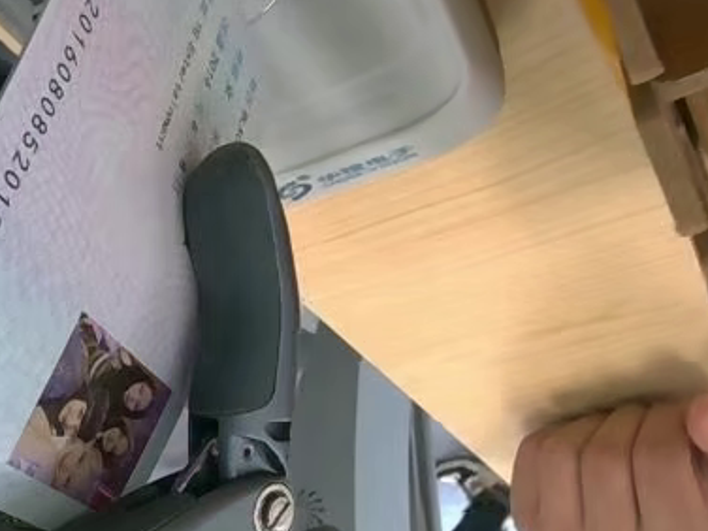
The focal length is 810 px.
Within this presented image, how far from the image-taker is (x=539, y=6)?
206mm

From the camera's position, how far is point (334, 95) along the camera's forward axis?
18.4cm

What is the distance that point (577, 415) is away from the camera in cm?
40.6

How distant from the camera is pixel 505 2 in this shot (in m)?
0.20

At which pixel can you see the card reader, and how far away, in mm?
(322, 31), 170 mm

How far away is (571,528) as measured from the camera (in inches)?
15.17

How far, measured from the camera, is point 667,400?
39.4 cm

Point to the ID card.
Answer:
[42,287]

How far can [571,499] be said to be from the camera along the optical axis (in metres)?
0.38

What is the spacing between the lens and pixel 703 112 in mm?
170
